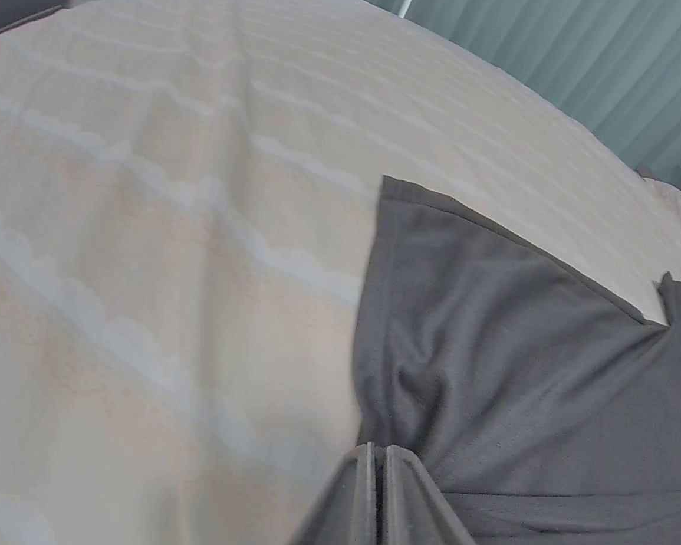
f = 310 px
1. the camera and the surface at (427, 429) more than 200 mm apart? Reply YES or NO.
NO.
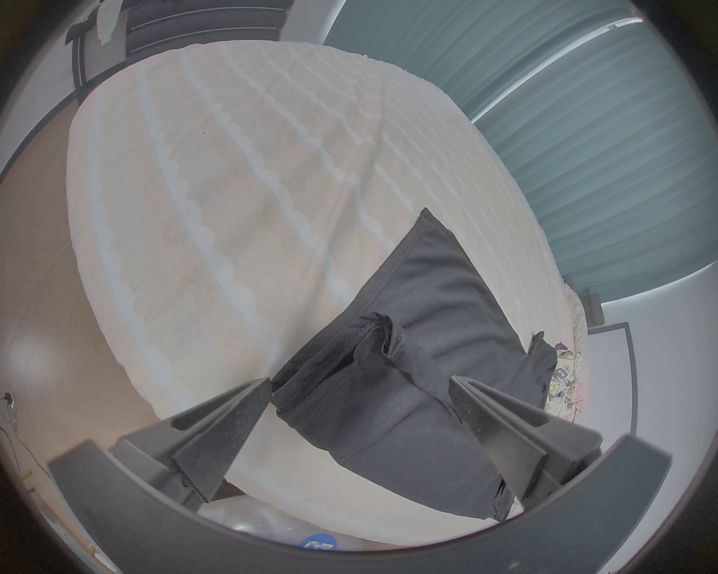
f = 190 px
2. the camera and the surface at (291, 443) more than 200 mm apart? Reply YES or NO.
NO.
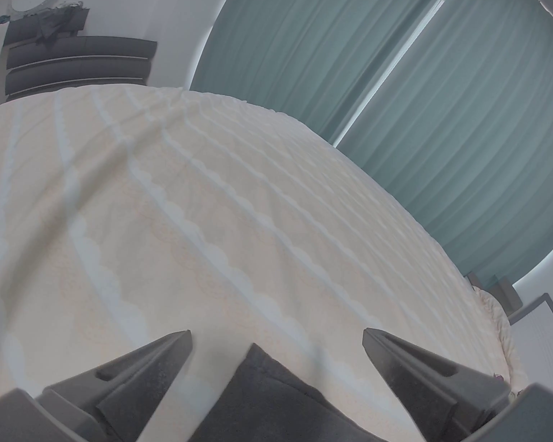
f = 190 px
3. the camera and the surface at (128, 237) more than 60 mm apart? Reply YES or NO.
YES.
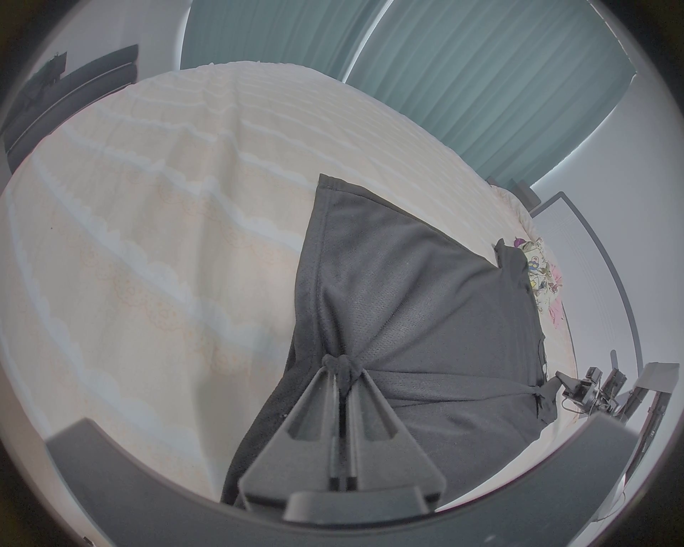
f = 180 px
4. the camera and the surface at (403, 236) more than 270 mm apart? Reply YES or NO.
NO.
